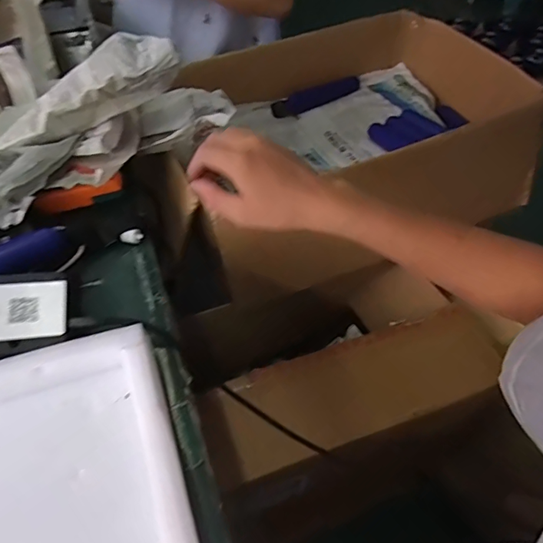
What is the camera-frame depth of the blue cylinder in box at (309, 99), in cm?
91.3
